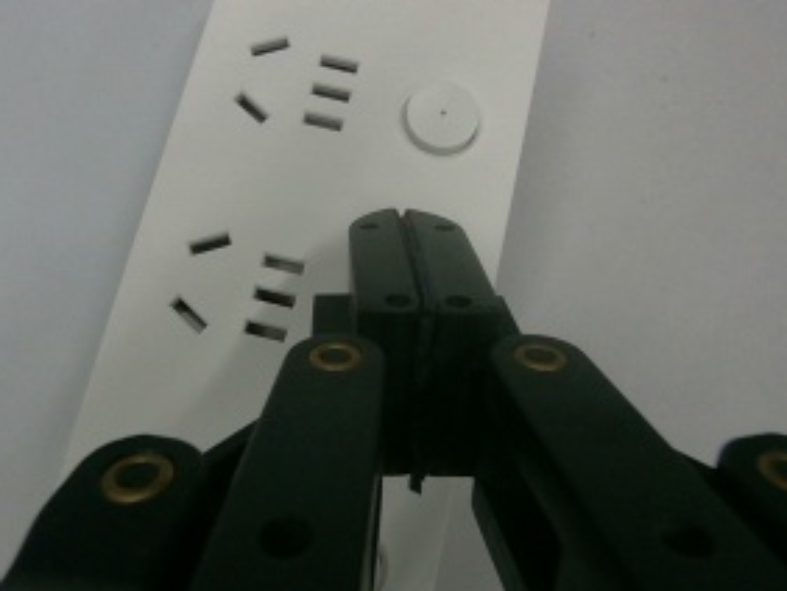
the round button at x=442, y=115 depth from viewpoint (cm) ... 11.9
the round button at x=442, y=115 width estimate (cm) ... 1.4
